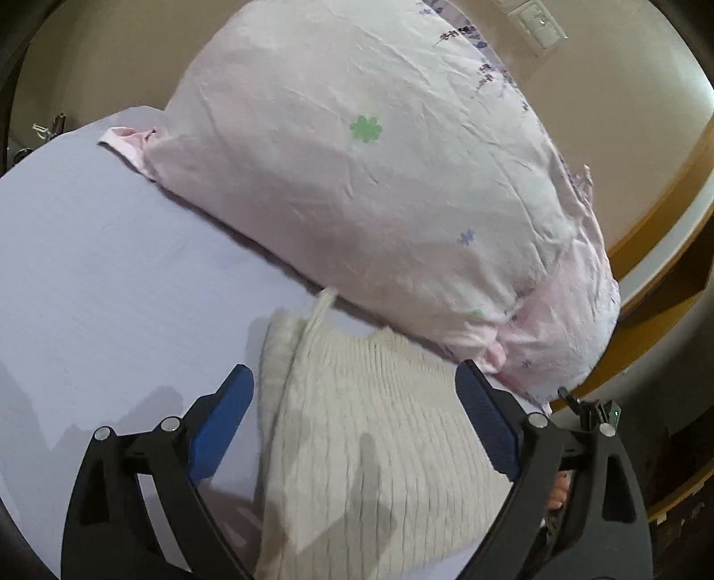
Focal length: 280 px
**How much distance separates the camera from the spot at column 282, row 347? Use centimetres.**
Approximately 20.0 centimetres.

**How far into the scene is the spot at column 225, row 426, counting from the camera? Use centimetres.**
Maybe 8.2 centimetres.

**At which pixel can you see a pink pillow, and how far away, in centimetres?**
column 379, row 156, 20.2 centimetres

